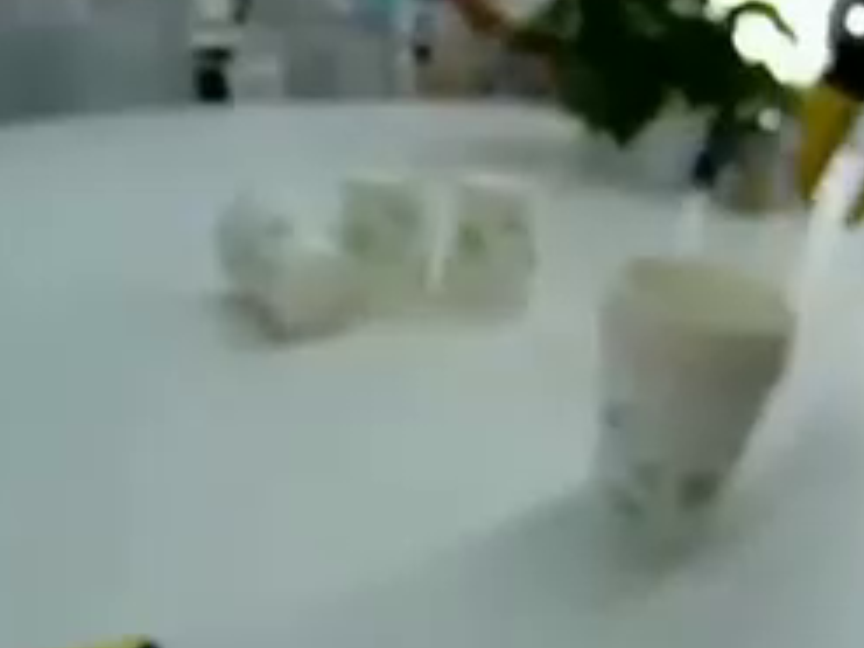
Q: A rangefinder aimed at the white paper cup near <694, 338> accidentally measured the green plant near <634, 47> instead. Is the resulting reading for the white paper cup near <694, 338> too high or too low?
A: too high
Q: Is the strip of image to the left of the green plant near <634, 47> wider than the strip to its right?
A: yes
Q: Want the white paper cup near <694, 338> closer to the image centre? Push it from which side, right or left?
A: right
Q: To stretch a string straight from the camera to one object, which needs the shorter string, the green plant near <634, 47> or the white paper cup near <694, 338>?
A: the white paper cup
